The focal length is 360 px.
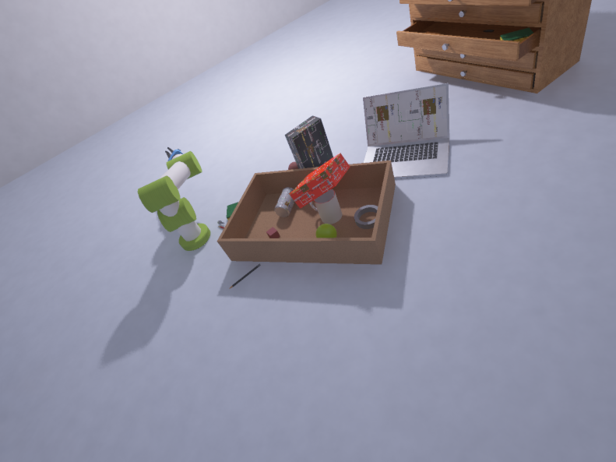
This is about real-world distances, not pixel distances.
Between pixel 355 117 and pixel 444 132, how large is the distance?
53.5 cm

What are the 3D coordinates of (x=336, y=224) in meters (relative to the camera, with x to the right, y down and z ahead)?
(0.111, -0.025, 1.371)

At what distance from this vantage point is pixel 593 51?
162.3cm

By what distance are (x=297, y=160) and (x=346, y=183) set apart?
9.90 inches

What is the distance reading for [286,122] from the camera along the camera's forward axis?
209.2 centimetres

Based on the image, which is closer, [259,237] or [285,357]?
[285,357]

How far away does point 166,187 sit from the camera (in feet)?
4.408

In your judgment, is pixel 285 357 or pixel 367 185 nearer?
pixel 285 357

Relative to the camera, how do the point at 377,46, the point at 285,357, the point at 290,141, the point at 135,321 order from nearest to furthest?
the point at 285,357
the point at 135,321
the point at 290,141
the point at 377,46

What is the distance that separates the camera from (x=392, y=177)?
1377 millimetres

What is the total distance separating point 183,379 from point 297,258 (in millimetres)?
533

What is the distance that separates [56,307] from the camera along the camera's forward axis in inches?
62.09

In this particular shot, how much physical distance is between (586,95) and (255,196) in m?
1.405

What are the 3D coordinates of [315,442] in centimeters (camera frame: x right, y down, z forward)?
(1.8, 51.8, 87.5)

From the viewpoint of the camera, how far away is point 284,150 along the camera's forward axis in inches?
74.04

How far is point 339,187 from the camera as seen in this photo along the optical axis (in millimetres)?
1500

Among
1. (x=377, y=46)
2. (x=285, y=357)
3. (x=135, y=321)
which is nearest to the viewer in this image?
(x=285, y=357)

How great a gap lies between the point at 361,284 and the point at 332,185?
0.339 meters

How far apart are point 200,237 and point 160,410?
690 millimetres

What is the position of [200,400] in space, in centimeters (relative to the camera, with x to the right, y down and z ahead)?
(-31.5, 49.5, 105.1)

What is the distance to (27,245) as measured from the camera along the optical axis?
81.37 inches

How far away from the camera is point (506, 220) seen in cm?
114.2

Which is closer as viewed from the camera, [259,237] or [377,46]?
[259,237]
